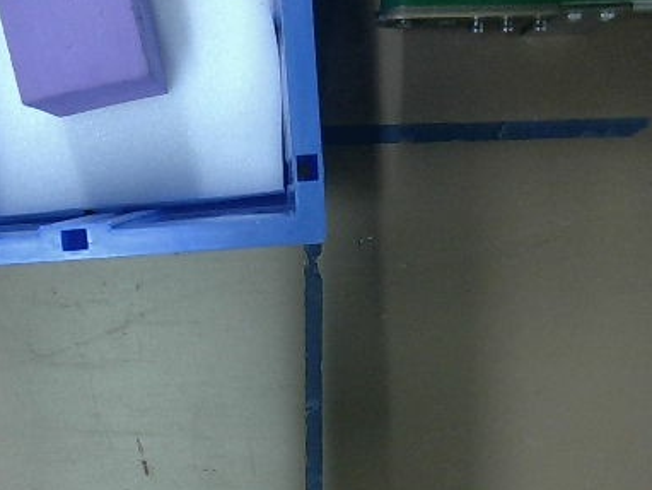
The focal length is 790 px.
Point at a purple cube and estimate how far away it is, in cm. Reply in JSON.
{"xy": [77, 21], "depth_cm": 35.7}
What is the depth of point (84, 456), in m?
0.481
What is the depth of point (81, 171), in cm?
41.2
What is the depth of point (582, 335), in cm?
45.1
